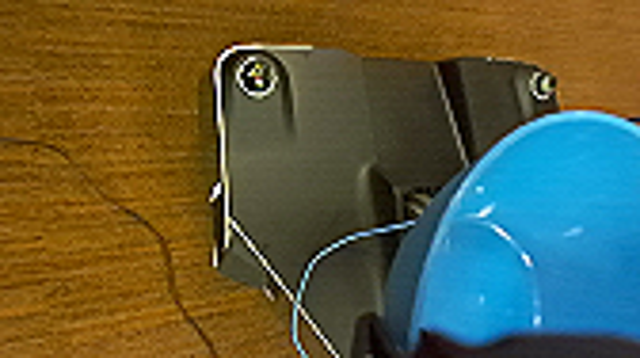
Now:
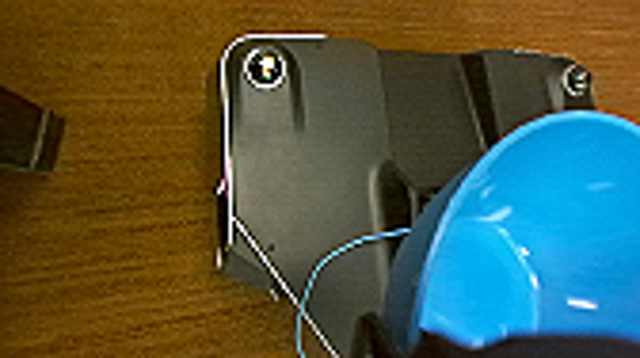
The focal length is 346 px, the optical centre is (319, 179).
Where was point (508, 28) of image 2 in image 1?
[481, 35]
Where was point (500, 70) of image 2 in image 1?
[474, 76]
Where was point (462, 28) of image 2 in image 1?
[439, 35]
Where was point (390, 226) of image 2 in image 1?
[381, 223]
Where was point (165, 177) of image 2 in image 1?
[156, 182]
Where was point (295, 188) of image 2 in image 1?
[288, 190]
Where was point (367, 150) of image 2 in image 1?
[354, 153]
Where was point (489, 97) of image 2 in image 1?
[464, 101]
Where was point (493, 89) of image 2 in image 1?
[468, 94]
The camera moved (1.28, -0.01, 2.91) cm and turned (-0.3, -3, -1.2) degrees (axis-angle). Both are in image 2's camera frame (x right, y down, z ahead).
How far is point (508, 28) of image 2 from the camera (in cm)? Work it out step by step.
In image 1: (481, 35)
Lens distortion: small
Corrected for the turn = (481, 35) rotated by (0.3, 3, 1.2) degrees = (507, 33)
Disparity in y = 33 - 28 = 5 px, too small to triangulate
Estimated depth ≈ 91.1 cm
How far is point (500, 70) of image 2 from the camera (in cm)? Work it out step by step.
In image 1: (474, 76)
Lens distortion: small
Corrected for the turn = (474, 76) rotated by (0.3, 3, 1.2) degrees = (499, 75)
Disparity in y = 75 - 70 = 5 px, too small to triangulate
Estimated depth ≈ 58.4 cm
